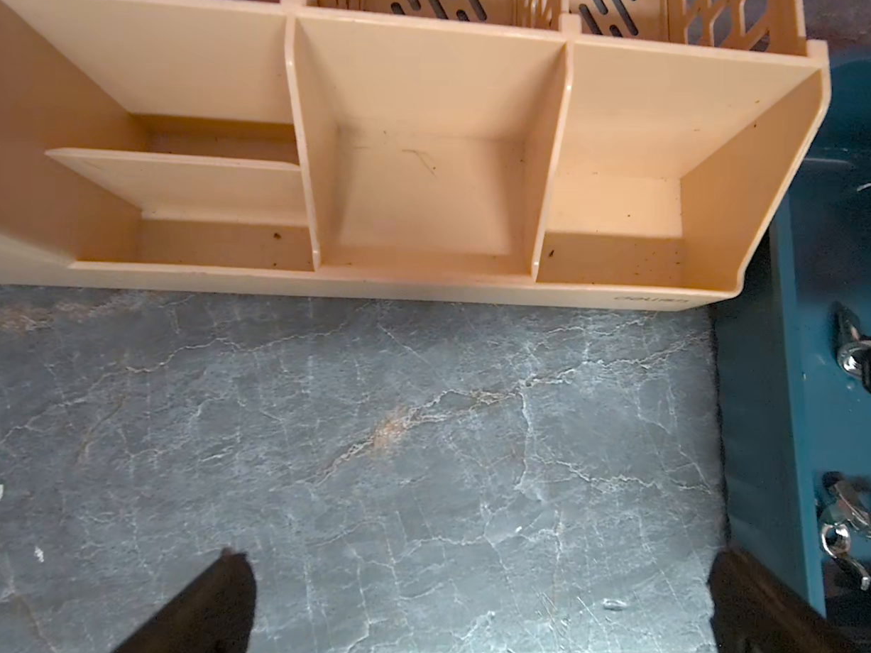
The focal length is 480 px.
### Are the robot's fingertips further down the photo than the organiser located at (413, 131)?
yep

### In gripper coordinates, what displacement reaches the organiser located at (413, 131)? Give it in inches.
1.1 inches left, then 2.3 inches up, then 5.4 inches forward

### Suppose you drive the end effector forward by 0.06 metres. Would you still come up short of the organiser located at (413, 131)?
yep

